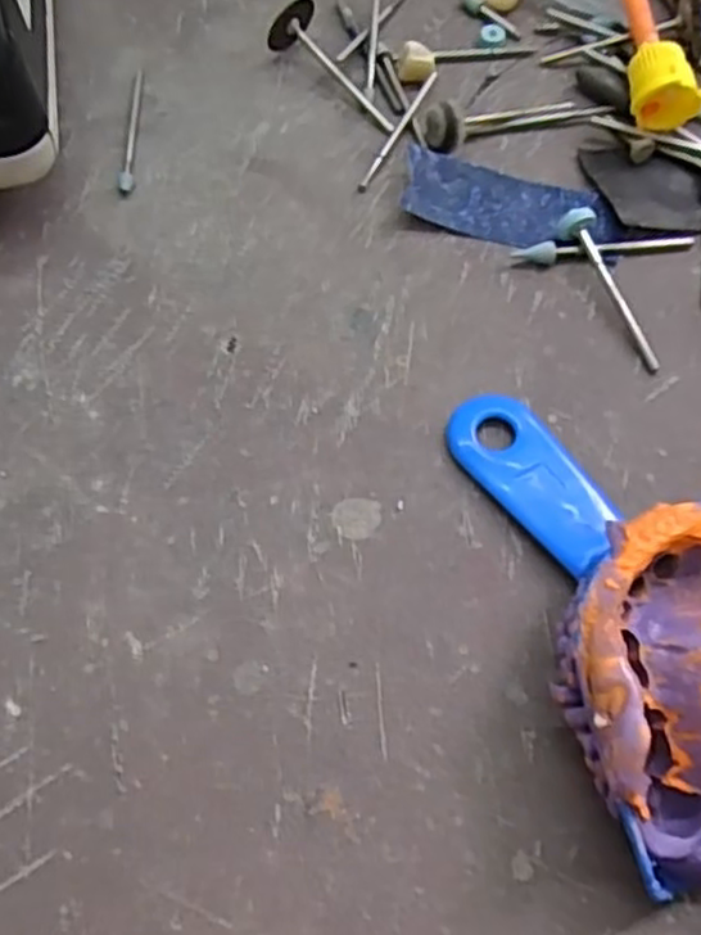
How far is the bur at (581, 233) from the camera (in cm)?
21.8
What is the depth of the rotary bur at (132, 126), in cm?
24.7
